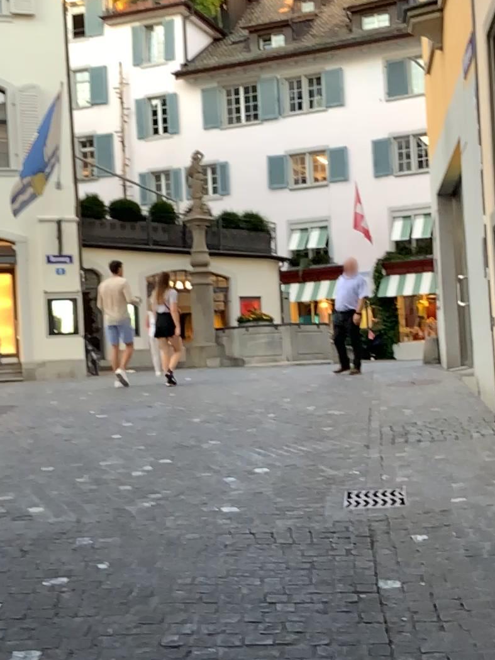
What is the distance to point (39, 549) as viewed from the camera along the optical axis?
4968mm

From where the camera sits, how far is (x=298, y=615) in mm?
3989

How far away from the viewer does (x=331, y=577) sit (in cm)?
445

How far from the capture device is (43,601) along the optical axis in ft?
13.8
